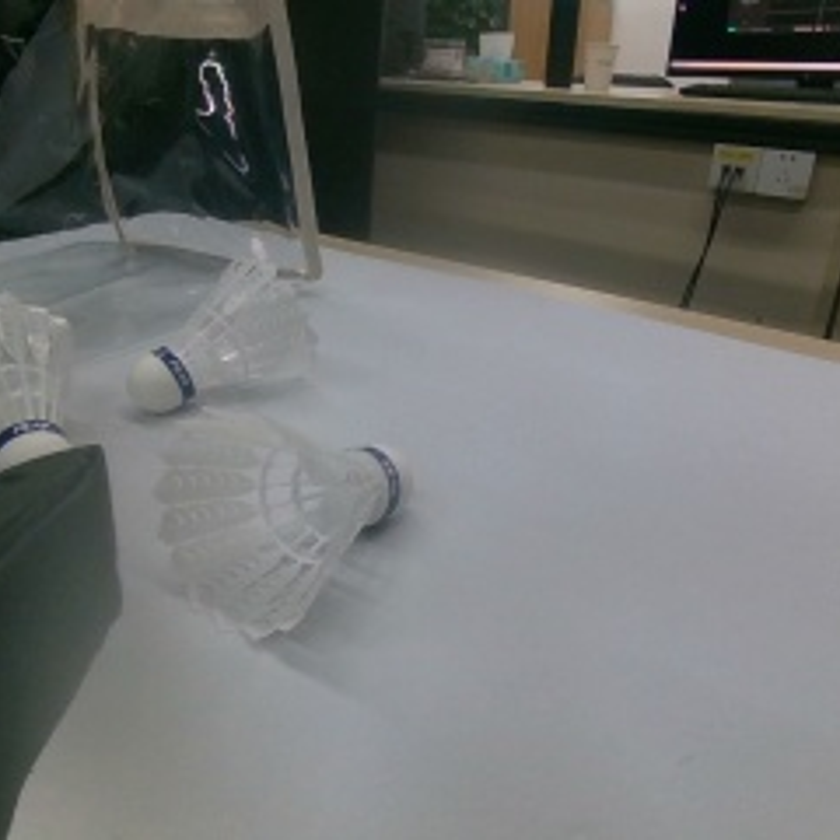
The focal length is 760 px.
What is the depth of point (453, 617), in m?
0.218
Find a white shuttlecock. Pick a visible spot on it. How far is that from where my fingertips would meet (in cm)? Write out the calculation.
Where the fingertips would meet: pixel (475, 477), depth ≈ 11.2 cm
White shuttlecock: pixel (271, 498), depth ≈ 22.0 cm
Forward = object depth − fingertip depth = 22.0 − 11.2 = 10.8 cm
Right of the fingertips ≈ -5.0 cm
Down from the fingertips ≈ 1.4 cm
Total distance = √(forward² + right² + down²) = √(10.8² + (-5.0)² + 1.4²) = 12.0 cm
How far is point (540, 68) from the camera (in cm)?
173.1
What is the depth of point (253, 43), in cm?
40.7
